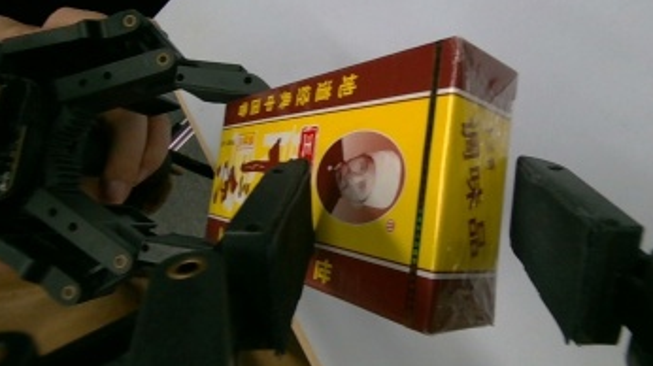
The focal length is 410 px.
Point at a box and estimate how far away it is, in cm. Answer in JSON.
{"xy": [397, 125], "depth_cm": 9.4}
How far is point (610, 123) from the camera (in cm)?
22.2
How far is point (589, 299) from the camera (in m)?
0.069
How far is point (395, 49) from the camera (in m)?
0.298
